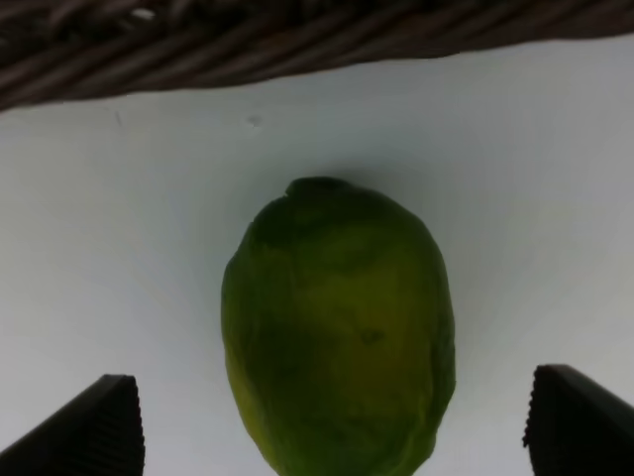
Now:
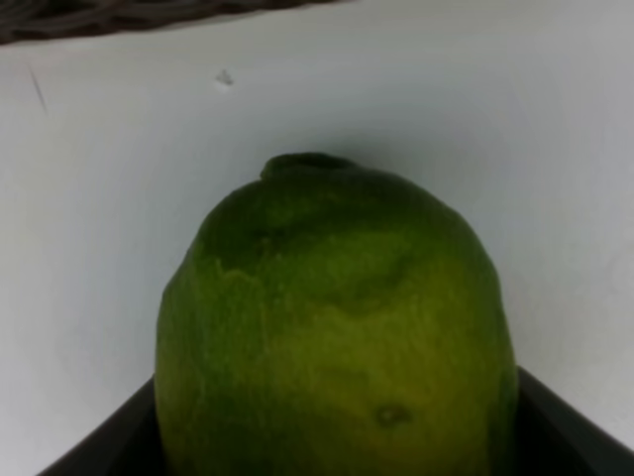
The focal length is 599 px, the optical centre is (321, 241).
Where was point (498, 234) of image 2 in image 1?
[447, 244]
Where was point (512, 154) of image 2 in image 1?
[457, 188]
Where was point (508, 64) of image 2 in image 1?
[455, 127]
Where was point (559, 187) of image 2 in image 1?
[490, 212]
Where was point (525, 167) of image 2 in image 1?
[466, 197]
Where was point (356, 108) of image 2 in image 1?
[349, 154]
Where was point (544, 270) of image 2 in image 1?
[479, 270]
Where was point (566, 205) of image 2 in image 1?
[495, 225]
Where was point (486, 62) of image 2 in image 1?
[440, 125]
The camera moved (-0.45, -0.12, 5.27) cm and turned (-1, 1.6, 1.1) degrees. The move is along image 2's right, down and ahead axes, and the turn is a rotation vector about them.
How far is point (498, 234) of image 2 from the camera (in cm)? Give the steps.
Same point in image 1: (447, 244)
Lens distortion: small
Without the rotation = (447, 244) rotated by (1, -1.6, -1.1) degrees = (430, 231)
Disparity in x = 430 - 498 = -68 px
Pixels from centre = 430 - 321 = 109 px
Depth = (focal length * move right - pixels from centre * move ahead) / disparity = (599 * (-0.45) - 109 * 5.27) / (-68) = (-269.55 - 574.43) / (-68) = -843.98 / (-68) = 12.4 cm
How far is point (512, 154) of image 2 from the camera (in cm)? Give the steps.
Same point in image 1: (457, 188)
Lens distortion: small
Without the rotation = (457, 188) rotated by (1, -1.6, -1.1) degrees = (439, 175)
Disparity in x = 439 - 512 = -73 px
Pixels from centre = 439 - 321 = 118 px
Depth = (focal length * move right - pixels from centre * move ahead) / disparity = (599 * (-0.45) - 118 * 5.27) / (-73) = (-269.55 - 621.86) / (-73) = -891.41 / (-73) = 12.2 cm
